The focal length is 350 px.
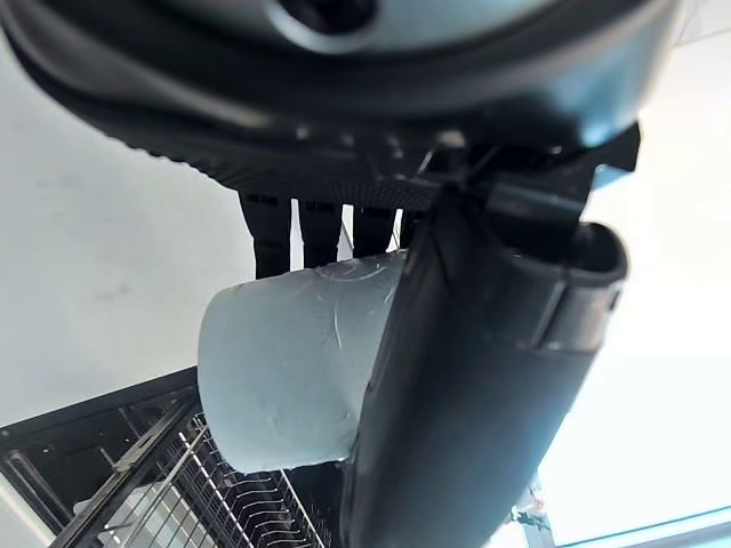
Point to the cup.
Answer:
[286,377]

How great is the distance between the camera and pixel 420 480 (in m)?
0.068

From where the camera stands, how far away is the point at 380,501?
75 mm

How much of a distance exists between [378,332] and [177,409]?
1.709 ft

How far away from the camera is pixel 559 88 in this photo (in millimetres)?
44

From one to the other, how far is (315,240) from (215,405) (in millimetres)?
70

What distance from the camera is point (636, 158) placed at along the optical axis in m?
0.059

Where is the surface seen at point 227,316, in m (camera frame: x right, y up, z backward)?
(-0.046, -0.009, -0.106)

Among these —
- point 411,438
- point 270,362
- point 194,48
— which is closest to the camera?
point 194,48

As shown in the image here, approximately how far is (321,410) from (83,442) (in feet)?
2.099

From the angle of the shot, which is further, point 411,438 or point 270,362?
point 270,362

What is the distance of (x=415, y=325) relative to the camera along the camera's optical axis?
6.1cm

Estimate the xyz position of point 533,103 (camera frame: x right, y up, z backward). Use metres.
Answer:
(0.020, 0.024, -0.046)

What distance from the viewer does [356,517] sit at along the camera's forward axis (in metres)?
0.084

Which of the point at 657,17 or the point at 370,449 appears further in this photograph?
the point at 370,449

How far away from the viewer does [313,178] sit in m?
0.076

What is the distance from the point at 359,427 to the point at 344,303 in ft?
0.113

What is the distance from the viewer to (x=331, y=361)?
0.317 ft
